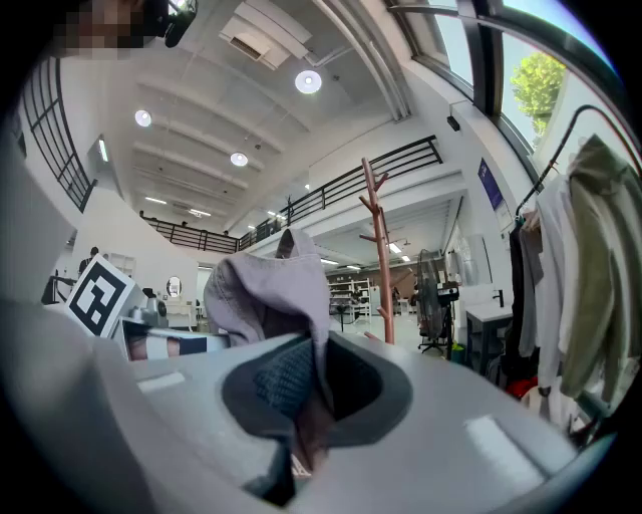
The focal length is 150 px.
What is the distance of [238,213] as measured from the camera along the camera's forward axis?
598.7 centimetres

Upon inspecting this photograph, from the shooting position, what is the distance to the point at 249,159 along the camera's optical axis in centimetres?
442.6

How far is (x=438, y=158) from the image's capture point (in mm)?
1897

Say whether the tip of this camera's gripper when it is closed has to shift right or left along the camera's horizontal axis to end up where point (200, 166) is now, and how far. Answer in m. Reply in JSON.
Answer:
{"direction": "left", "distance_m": 4.342}

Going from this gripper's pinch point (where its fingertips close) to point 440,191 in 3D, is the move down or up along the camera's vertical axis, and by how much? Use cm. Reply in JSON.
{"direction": "up", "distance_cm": 100.5}

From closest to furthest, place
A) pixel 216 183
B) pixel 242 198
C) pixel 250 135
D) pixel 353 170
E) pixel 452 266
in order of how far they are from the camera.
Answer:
1. pixel 452 266
2. pixel 353 170
3. pixel 250 135
4. pixel 216 183
5. pixel 242 198

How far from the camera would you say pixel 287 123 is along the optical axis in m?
3.638

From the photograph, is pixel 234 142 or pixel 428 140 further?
pixel 234 142

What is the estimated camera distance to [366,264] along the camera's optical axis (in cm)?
585.1

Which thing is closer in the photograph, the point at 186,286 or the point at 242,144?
the point at 186,286

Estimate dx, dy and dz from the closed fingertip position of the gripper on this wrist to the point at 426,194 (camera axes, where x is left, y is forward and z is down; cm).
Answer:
(-153.9, 176.6, -98.3)

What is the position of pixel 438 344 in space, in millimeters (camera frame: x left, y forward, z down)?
(-2326, 2336, 1746)

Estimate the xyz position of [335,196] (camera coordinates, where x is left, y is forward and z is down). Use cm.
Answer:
(-29.1, 321.9, -136.3)

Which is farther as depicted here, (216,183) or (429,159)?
(216,183)

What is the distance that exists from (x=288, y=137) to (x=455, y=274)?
221.70 inches

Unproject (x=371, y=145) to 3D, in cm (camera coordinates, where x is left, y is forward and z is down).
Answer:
(-110.9, 286.8, -253.8)

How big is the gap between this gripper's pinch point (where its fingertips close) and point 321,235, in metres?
3.105

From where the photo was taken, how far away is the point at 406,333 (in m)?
3.602

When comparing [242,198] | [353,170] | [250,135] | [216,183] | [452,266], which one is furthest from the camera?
[242,198]

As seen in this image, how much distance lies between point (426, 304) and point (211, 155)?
6.692 m

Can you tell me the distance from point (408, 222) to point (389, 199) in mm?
1316

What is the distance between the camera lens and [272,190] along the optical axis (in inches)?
186.60

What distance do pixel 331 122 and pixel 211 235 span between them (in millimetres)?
6026

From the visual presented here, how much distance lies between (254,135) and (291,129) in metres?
1.155

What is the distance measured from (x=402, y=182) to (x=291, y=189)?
363.9 cm

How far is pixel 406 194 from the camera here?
2.063 metres

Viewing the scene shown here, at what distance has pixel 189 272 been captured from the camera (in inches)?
139.72
